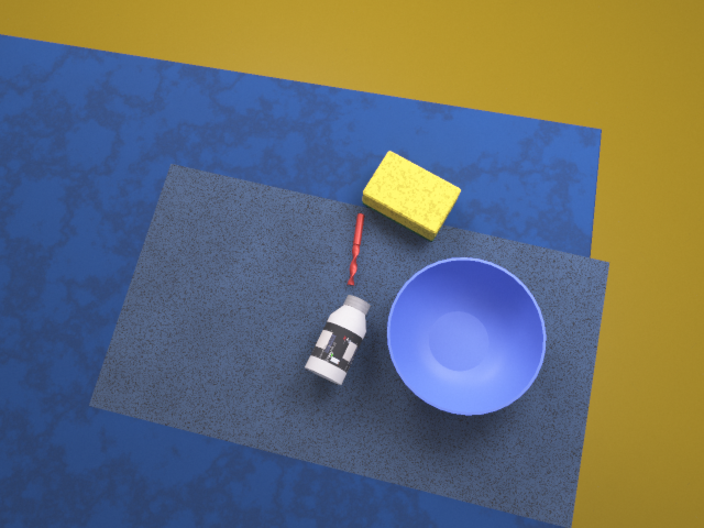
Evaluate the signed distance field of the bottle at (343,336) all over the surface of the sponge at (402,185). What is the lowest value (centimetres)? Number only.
11.4
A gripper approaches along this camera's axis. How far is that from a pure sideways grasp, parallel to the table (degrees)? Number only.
75
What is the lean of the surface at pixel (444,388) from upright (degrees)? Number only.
47
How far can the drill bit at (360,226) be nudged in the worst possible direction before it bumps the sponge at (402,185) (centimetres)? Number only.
1.3
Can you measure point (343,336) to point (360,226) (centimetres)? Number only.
15.1
